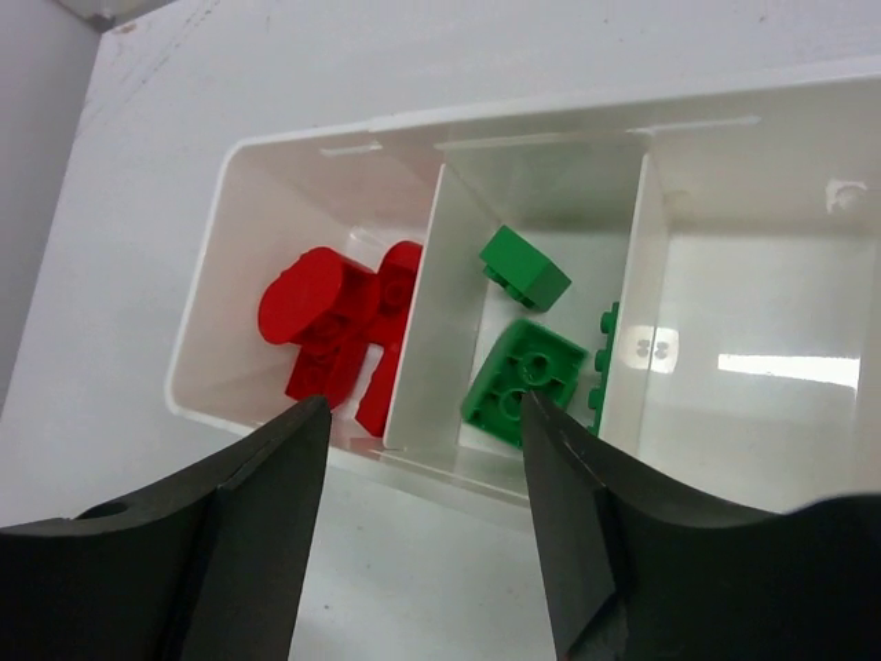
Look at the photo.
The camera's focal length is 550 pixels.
**Which direction, left or right, aligns the end effector with the square green block at (530, 278)?**
Right.

**Would the square green block at (530, 278) remain out ahead of the end effector after it moves 20 cm forward? (Y/N)**
N.

